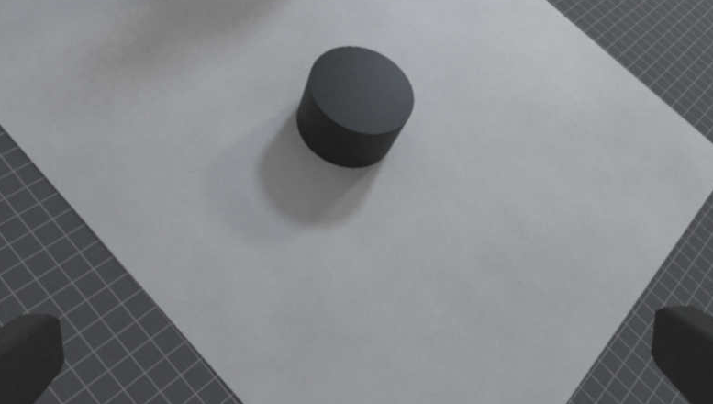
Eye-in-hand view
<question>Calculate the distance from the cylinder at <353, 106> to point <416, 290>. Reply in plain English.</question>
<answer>My estimate is 97 millimetres.</answer>
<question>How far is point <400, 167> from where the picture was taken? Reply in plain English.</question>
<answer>I'd estimate 338 millimetres.</answer>
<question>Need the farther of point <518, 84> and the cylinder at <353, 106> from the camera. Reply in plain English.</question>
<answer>Point <518, 84> is deeper.</answer>
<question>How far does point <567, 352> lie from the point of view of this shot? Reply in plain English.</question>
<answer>I'd estimate 312 millimetres.</answer>
